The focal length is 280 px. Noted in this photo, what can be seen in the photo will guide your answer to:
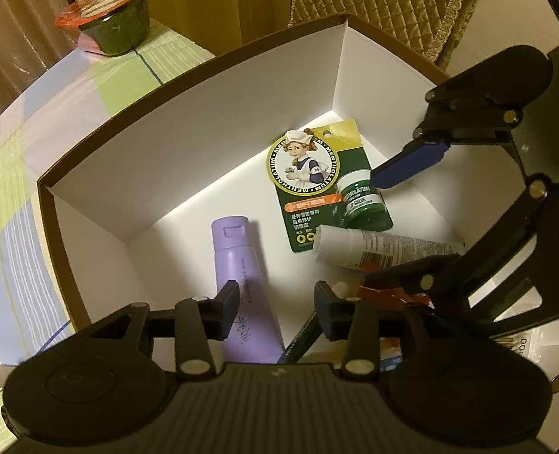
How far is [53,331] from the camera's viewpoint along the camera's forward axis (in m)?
0.194

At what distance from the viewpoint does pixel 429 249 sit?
0.203 meters

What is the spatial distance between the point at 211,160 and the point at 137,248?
9.9 cm

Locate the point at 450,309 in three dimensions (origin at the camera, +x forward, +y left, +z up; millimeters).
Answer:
(96, -70, -34)

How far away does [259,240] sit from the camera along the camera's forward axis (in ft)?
0.736

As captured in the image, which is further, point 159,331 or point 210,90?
point 210,90

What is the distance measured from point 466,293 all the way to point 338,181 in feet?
0.479

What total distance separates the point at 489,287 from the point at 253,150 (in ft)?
0.825

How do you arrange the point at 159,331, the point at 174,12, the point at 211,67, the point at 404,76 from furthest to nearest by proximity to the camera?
the point at 174,12
the point at 404,76
the point at 211,67
the point at 159,331

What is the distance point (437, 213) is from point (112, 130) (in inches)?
10.30

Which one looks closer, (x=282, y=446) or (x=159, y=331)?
(x=282, y=446)

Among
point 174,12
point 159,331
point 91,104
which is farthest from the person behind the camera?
point 174,12

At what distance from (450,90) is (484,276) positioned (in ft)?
0.350

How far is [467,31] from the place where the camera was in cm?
37.7

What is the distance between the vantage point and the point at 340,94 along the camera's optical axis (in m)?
0.244

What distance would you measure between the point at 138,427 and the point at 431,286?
118 millimetres

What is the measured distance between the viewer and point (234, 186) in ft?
0.788

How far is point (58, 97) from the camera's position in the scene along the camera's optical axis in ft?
0.983

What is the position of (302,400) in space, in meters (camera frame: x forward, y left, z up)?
(0.049, -0.005, -0.035)

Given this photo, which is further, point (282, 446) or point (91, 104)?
point (91, 104)

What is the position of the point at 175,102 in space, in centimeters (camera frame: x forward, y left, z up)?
(14.7, 6.2, 7.4)

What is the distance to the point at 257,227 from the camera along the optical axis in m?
0.228

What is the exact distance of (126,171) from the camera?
0.161 meters
